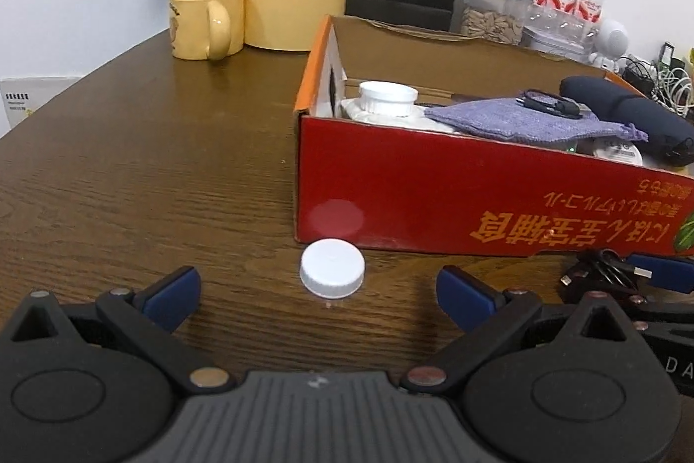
[request] Measure the width of the white bottle cap near (331, 263) from the image. Measure in cm. Just the number.
[reply] 2.9
[request] Which has the lower depth value, the purple knit cloth near (502, 119) or the white bottle cap near (331, 263)?
[reply] white bottle cap
